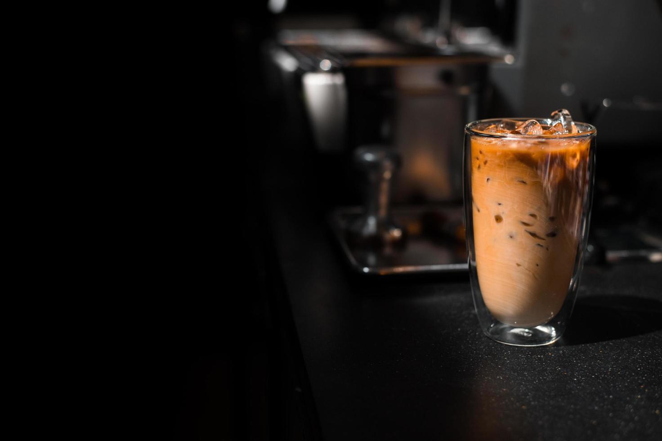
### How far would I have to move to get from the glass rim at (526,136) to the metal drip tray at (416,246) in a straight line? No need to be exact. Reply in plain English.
From the glass rim at (526,136) to the metal drip tray at (416,246) it is 24 centimetres.

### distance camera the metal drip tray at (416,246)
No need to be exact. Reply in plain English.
Relative to the camera, the metal drip tray at (416,246) sits at a depth of 85 centimetres.

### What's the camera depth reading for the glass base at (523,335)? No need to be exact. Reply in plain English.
In camera coordinates, the glass base at (523,335) has a depth of 67 centimetres.

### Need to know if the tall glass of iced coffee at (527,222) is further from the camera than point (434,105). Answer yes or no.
No

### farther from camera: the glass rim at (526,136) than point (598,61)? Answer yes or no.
No

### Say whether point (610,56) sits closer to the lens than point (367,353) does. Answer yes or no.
No

